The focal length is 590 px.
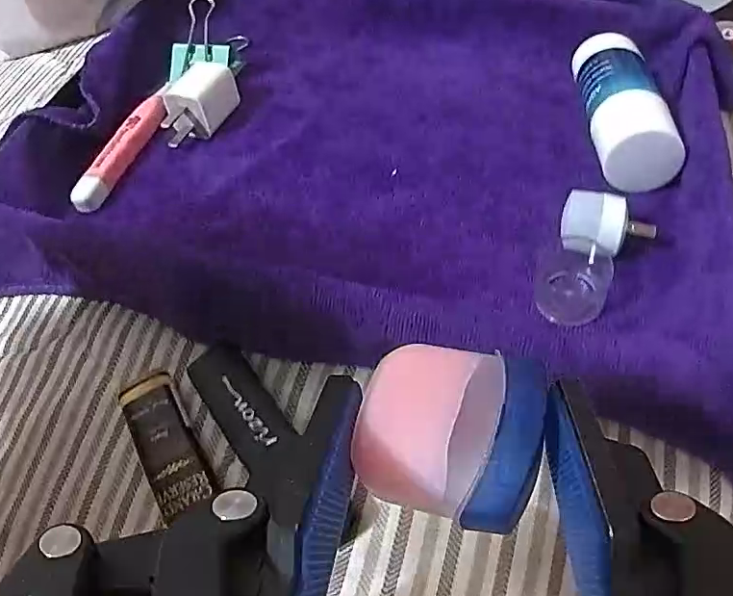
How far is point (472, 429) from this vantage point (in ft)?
0.348

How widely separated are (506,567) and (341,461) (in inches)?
3.48

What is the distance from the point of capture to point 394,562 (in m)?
0.166

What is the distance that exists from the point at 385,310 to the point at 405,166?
10.0cm

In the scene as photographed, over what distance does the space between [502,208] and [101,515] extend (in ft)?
0.635

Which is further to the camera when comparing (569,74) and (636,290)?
(569,74)

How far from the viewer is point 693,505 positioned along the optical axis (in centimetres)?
7.3

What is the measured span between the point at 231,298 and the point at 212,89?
0.428 feet

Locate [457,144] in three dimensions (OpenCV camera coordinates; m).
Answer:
(0.040, -0.068, 0.256)

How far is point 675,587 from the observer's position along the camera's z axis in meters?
0.062

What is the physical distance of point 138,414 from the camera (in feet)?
0.642

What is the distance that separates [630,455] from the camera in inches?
3.55

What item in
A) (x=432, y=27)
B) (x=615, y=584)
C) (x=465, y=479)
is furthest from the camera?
(x=432, y=27)

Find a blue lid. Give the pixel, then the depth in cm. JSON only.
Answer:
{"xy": [513, 450], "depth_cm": 10.4}

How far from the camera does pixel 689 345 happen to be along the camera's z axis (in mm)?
151

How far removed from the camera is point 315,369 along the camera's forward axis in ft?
0.678

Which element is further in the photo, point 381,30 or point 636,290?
point 381,30

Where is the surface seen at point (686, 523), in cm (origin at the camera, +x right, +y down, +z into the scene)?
(4.3, 3.3, 7.0)
